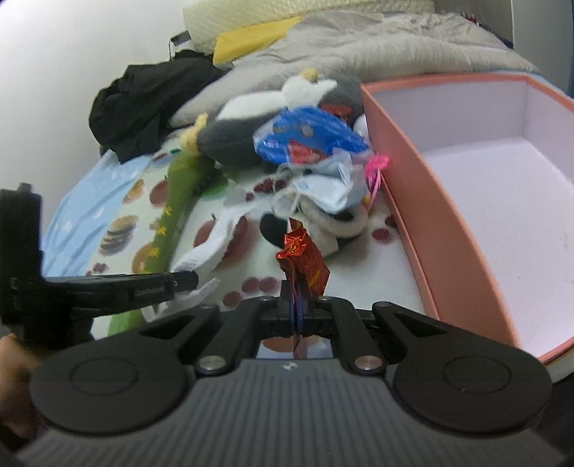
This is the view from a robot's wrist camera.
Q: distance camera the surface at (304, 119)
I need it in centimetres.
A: around 31.9 cm
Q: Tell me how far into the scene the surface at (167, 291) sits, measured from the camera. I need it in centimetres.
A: around 17.4 cm
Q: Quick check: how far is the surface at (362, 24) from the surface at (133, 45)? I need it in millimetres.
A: around 1805 mm
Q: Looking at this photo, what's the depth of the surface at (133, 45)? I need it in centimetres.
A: around 151.3 cm
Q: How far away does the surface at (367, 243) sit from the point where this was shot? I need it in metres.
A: around 0.284 m
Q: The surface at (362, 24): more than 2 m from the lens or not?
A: no
